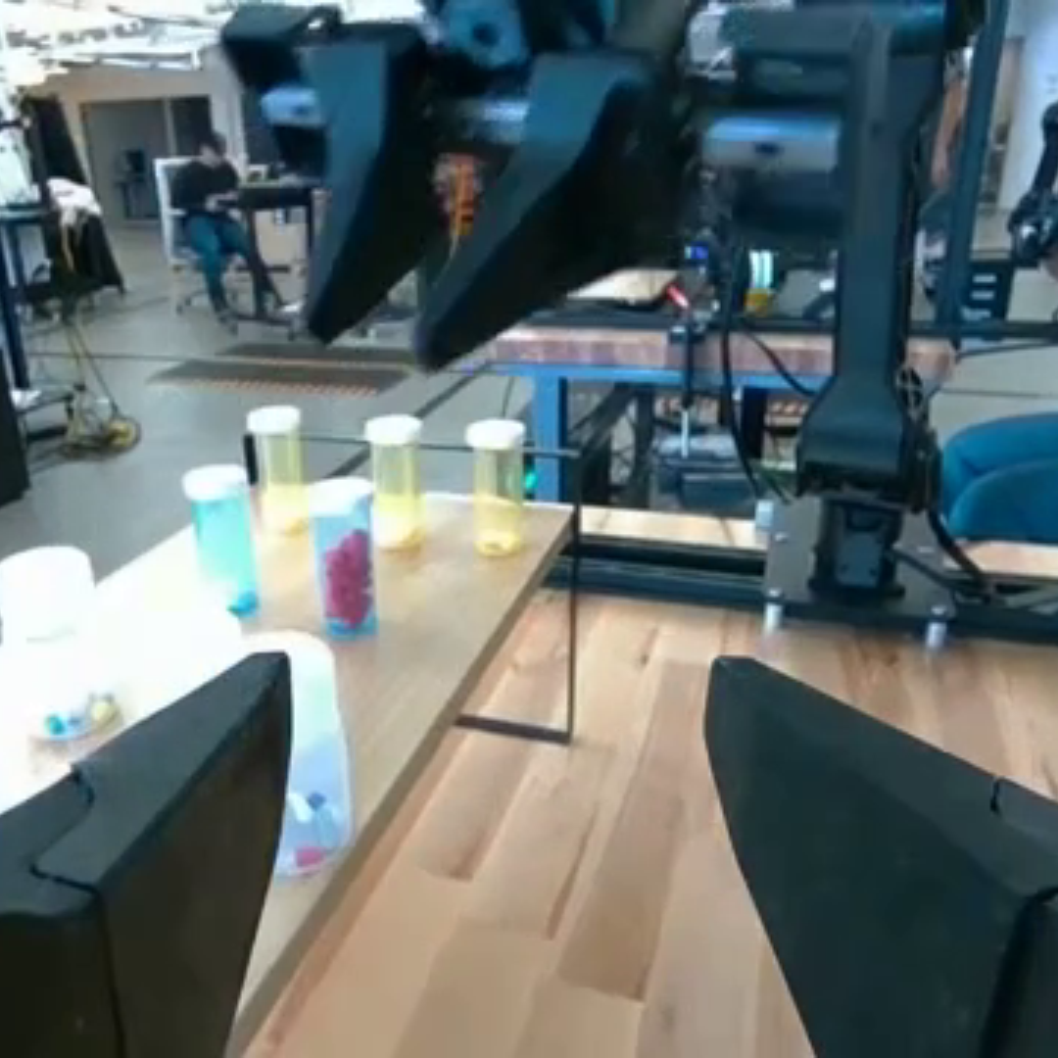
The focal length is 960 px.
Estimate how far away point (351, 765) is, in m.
0.31
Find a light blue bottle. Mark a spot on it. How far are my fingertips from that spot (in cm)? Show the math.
Where the fingertips would meet: at (520, 703), depth ≈ 11.0 cm
Light blue bottle: at (213, 483), depth ≈ 39.9 cm
Forward = object depth − fingertip depth = 39.9 − 11.0 = 28.9 cm
Right of the fingertips ≈ -10.2 cm
Down from the fingertips ≈ -4.1 cm
Distance = √(forward² + right² + down²) = √(28.9² + (-10.2)² + (-4.1)²) = 30.9 cm
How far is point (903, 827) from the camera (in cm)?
7.1
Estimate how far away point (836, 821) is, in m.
0.08
